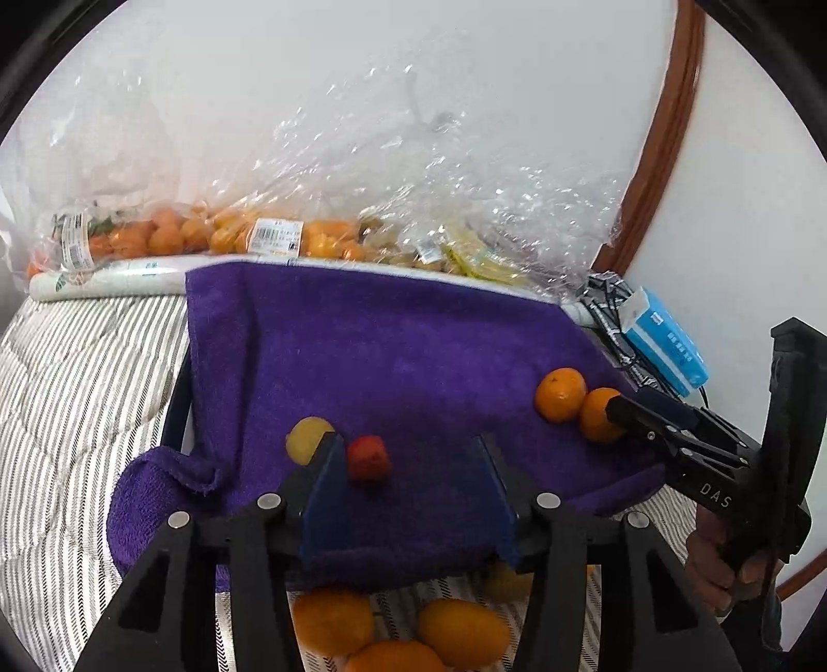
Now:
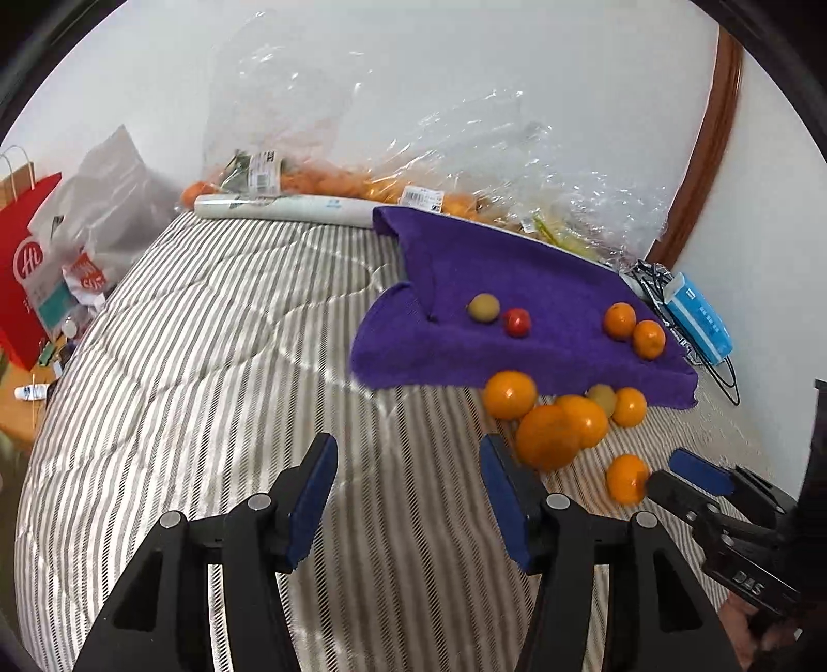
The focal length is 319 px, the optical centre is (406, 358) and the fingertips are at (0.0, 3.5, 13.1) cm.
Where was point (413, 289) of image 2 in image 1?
[174, 446]
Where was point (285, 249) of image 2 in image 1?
[96, 347]
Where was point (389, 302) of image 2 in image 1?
[132, 485]
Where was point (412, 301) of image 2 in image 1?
[161, 478]
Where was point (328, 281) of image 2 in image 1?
[120, 402]
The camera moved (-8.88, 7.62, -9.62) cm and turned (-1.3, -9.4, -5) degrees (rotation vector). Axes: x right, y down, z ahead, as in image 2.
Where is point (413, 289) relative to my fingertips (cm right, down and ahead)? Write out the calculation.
Match in image 1: (174, 446)
Lens distortion: too large to triangulate
Depth by eye ~ 20.6 cm
Right of the camera = (x - centre x) * depth / focal length = (413 - 406) * 20.6 / 319 = 0.5 cm
Down from the camera = (y - centre y) * depth / focal length = (289 - 358) * 20.6 / 319 = -4.5 cm
Offset = (right, down, depth) - fingertips = (0.5, -4.5, 20.6) - (0.0, 3.5, 13.1) = (0.5, -8.0, 7.5) cm
Between the fingers? no
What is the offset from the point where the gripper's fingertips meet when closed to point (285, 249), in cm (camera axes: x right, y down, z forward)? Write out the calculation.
Match in image 1: (96, 347)
Lens distortion: too large to triangulate
Depth by eye ~ 28.3 cm
Right of the camera ~ -11.8 cm
Down from the camera ~ -10.6 cm
Offset = (right, down, depth) - fingertips = (-11.8, -10.6, 28.3) - (0.0, 3.5, 13.1) = (-11.8, -14.1, 15.2) cm
Between the fingers? no
